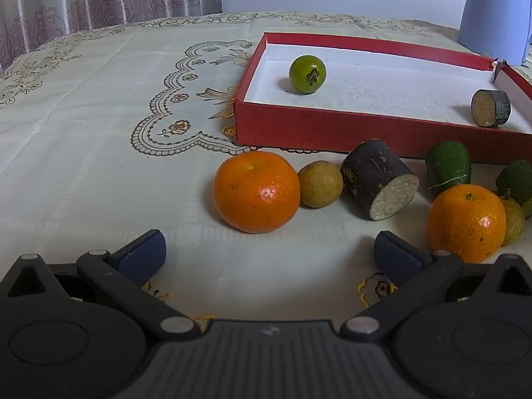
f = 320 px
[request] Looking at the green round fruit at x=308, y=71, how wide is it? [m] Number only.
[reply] 0.033
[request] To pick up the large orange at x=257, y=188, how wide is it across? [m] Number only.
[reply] 0.043
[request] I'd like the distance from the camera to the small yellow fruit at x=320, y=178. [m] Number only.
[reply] 0.167
